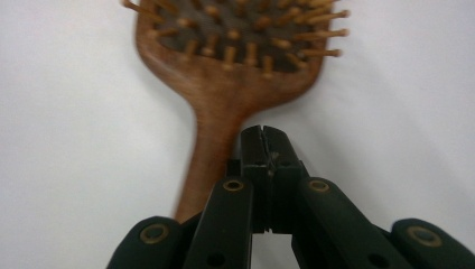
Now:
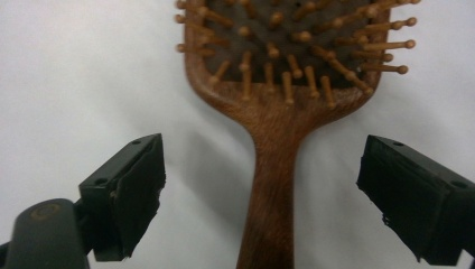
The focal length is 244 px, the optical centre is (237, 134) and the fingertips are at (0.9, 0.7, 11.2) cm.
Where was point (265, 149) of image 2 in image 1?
[205, 123]
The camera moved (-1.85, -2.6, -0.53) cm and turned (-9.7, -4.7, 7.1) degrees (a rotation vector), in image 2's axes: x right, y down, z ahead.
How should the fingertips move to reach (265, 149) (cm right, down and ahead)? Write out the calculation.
Match in image 1: (205, 123)
Lens distortion: small
With the camera's turn undone = (205, 123) rotated by (9.7, 4.7, -7.1) degrees = (221, 84)
Disparity in y = 84 - 149 = -65 px
Pixels from centre = 84 - 134 = -50 px
Depth = (focal length * move down - pixels from centre * move ahead) / disparity = (244 * (-2.6) - (-50) * (-0.53)) / (-65) = (-634.4 - 26.5) / (-65) = -660.9 / (-65) = 10.2 cm
Right of the camera = (x - centre x) * depth / focal length = (265 - 237) * 10.2 / 244 = 1.2 cm
Down from the camera = (y - centre y) * depth / focal length = (149 - 134) * 10.2 / 244 = 0.6 cm
Offset = (right, down, depth) - fingertips = (1.2, 0.6, 10.2) - (0.9, 0.7, 11.2) = (0.3, -0.1, -1.0) cm
Is that point where the fingertips would close? yes
